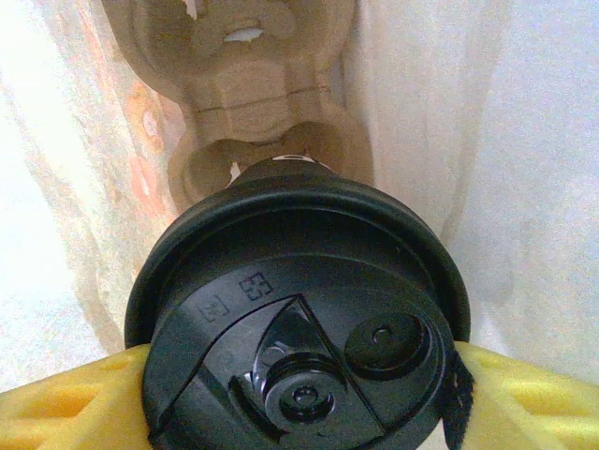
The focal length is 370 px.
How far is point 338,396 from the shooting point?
77 millimetres

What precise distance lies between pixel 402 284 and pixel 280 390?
3.3cm

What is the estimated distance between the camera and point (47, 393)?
0.07 meters

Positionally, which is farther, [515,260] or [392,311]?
[515,260]

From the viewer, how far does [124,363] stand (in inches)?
3.17

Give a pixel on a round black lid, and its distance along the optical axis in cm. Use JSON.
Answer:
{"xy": [299, 320], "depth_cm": 7.4}

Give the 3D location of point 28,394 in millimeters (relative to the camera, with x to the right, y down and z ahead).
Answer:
(-50, 31, 68)

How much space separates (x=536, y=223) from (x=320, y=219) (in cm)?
21.7

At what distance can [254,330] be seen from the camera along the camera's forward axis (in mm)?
75

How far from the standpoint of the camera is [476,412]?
0.07 m

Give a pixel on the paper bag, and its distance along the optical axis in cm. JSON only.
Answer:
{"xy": [524, 141], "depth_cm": 22.0}

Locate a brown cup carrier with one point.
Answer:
(254, 84)

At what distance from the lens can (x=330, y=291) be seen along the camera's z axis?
73 millimetres

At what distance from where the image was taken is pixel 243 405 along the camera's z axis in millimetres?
81

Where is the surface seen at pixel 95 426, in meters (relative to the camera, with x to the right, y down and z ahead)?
(-0.034, 0.034, 0.061)

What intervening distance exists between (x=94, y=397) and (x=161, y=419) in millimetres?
18

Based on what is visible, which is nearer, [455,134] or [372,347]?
[372,347]

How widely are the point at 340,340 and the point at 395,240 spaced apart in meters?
0.03

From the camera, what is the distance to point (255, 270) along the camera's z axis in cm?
7.2

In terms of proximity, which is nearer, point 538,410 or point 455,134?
point 538,410
